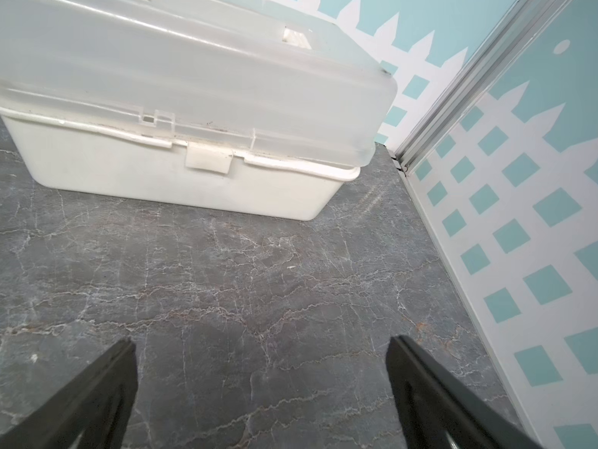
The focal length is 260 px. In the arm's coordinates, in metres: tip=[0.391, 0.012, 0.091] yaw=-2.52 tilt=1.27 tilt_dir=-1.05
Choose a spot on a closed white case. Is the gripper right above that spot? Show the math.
Closed white case: pixel (177, 177)
Going straight down, the gripper lands at: (219, 406)
Offset right in the image ≈ -0.058 m
Offset up in the image ≈ 0.135 m
Image right, in the arm's axes = (cos(yaw), sin(yaw)) = (cos(-2.52), sin(-2.52)) = (-0.813, -0.582)
Image up, in the arm's axes = (-sin(yaw), cos(yaw)) = (0.582, -0.813)
Move = offset right · image right + offset up · image up = -0.058 · (-0.813, -0.582) + 0.135 · (0.582, -0.813) = (0.126, -0.076) m
Target = tip + move = (0.391, 0.012) + (0.126, -0.076) = (0.517, -0.064) m
Length of the move = √(0.126² + (-0.076)²) = 0.147 m
Lined up (within 0.02 m)? 0.147 ≥ 0.02, so no
